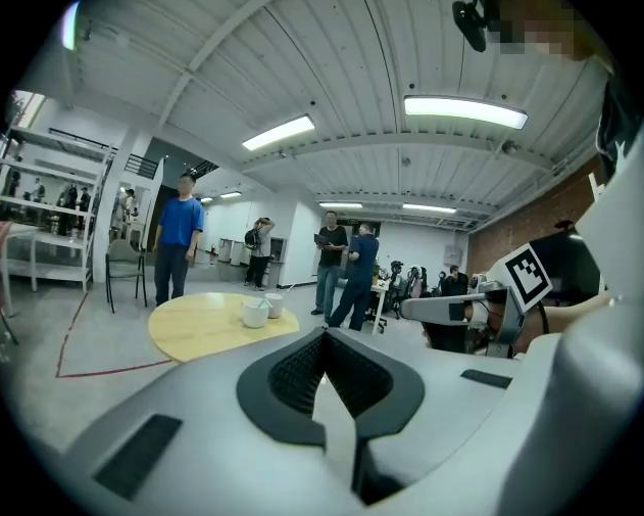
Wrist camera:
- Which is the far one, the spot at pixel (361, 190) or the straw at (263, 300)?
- the spot at pixel (361, 190)
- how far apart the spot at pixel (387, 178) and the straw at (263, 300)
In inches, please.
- 143 inches
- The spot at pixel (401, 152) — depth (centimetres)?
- 218 centimetres
